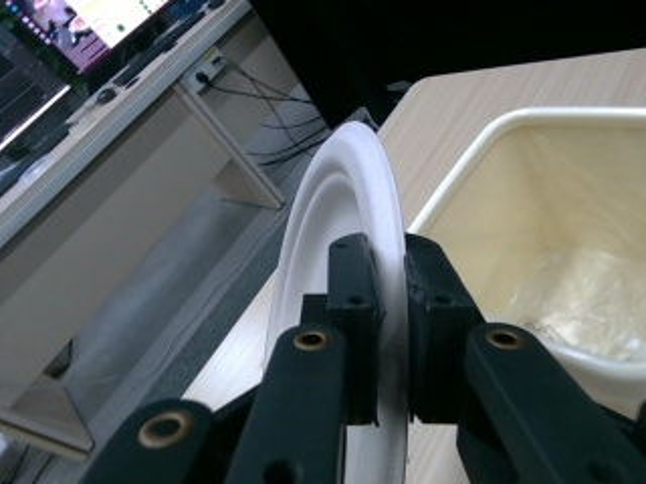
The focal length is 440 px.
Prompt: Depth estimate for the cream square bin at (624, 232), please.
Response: 0.31 metres.

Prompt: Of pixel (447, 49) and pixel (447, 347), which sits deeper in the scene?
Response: Pixel (447, 49).

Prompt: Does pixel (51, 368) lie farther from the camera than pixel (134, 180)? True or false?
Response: True.

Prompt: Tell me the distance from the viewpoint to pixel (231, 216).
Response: 2.21 metres.

